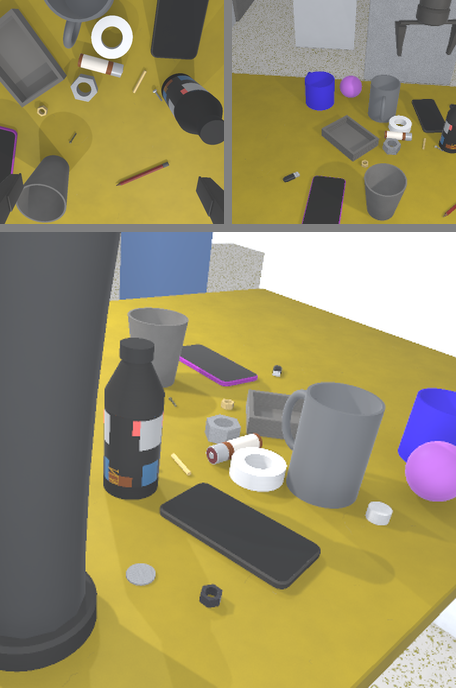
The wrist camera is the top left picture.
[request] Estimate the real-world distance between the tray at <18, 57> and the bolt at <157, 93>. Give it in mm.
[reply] 235 mm.
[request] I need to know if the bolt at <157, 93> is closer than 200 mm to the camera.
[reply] Nope.
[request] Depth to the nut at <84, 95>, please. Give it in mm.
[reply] 372 mm.
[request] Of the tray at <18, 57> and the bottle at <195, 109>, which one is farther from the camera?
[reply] The tray.
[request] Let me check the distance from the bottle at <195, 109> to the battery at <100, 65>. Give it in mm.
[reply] 154 mm.
